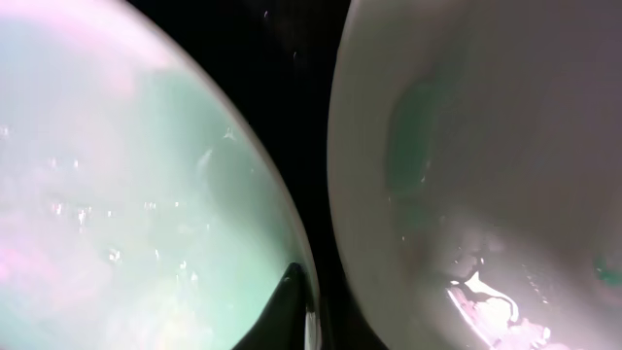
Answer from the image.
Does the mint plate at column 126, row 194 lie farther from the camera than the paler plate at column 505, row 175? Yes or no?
Yes.
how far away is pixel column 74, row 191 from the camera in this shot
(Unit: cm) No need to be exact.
About 11 cm.
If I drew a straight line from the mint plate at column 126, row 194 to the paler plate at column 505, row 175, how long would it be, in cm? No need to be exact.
Somewhere around 11 cm.
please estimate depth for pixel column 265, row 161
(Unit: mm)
Depth: 91 mm.
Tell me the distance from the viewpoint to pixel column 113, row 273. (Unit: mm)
It's about 115 mm away.
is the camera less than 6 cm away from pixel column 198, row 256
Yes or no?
No.
